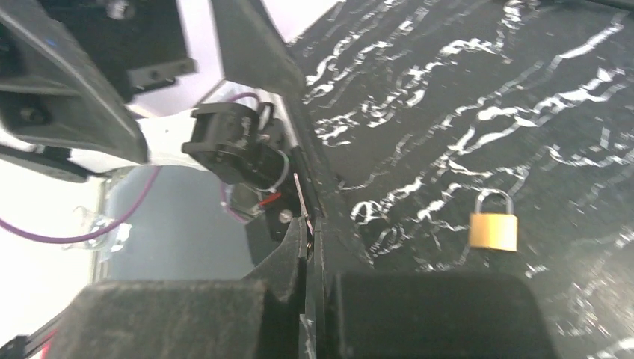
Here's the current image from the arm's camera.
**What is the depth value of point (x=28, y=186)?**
Around 95.7 centimeters.

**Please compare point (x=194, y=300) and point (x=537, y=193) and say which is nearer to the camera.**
Point (x=194, y=300).

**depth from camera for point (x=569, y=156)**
Around 28.1 centimeters.

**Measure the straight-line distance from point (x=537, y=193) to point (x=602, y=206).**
Around 4.5 centimeters.

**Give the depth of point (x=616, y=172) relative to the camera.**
Around 25.9 centimeters.

